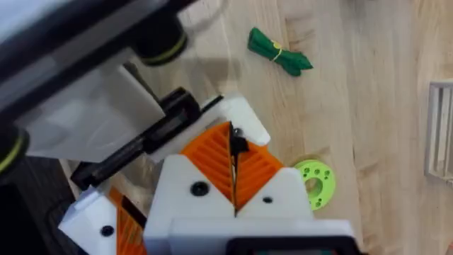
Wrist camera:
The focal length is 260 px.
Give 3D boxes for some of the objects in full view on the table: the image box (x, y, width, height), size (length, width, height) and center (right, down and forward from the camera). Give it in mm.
- green cloth bundle: [248, 28, 65, 48]; [99, 30, 28]; [73, -107, 372] mm

